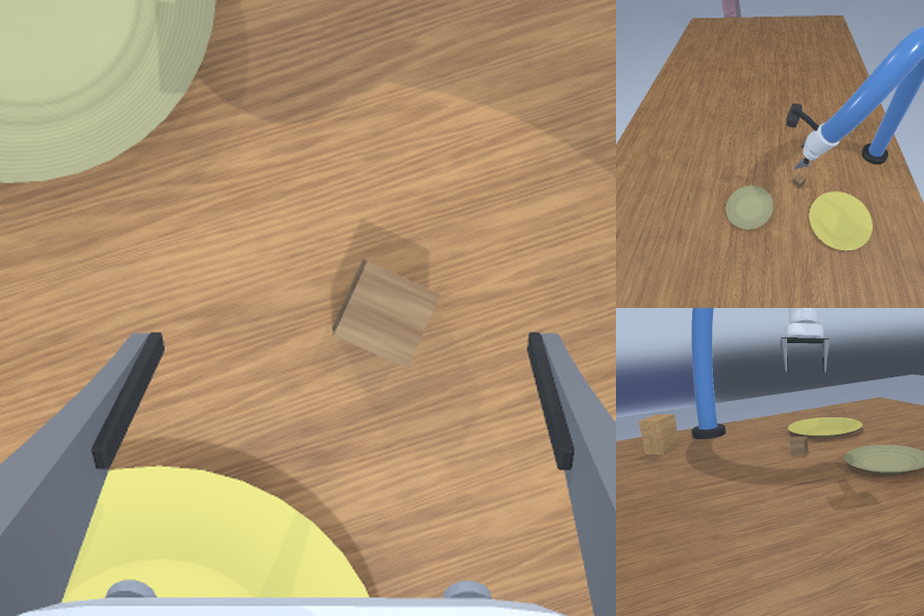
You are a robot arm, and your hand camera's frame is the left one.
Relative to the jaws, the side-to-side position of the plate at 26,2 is 5 in left.
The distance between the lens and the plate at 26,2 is 12 in.
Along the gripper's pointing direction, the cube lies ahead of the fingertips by 5 in.
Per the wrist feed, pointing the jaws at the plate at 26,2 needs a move up.
